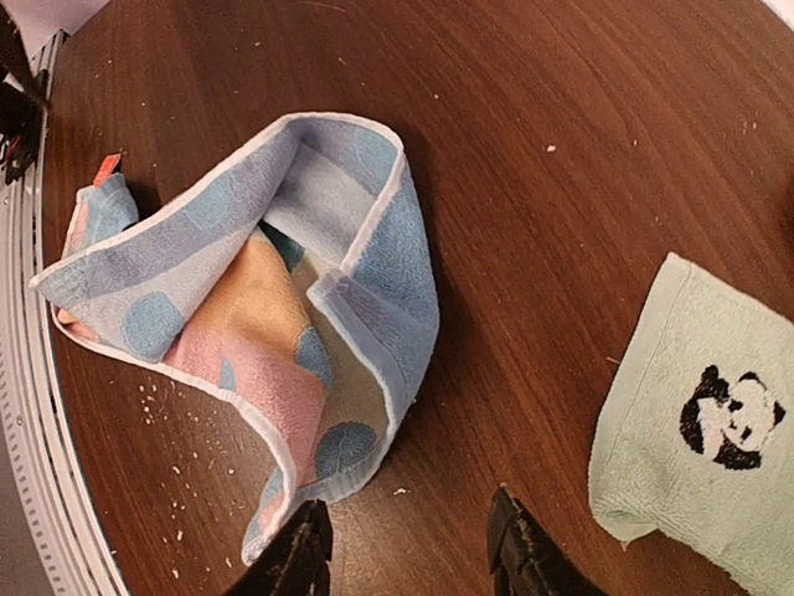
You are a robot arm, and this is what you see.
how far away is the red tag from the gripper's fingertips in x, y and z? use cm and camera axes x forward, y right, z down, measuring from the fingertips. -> (20.7, -26.0, -17.3)
